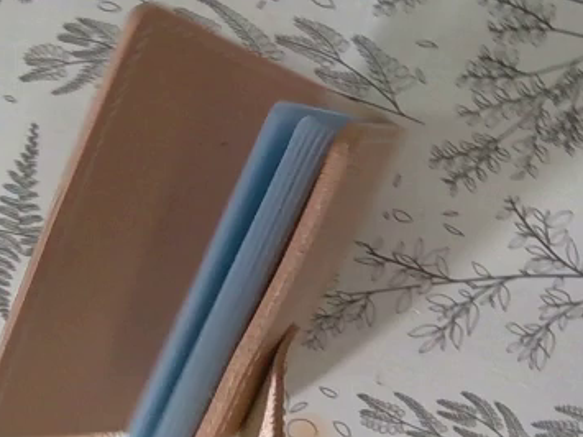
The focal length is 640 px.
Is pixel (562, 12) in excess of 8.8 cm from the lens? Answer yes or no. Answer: yes
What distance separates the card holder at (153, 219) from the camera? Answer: 12.7 cm
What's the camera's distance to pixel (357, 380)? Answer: 18.4 cm
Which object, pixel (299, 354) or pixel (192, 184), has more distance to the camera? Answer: pixel (299, 354)
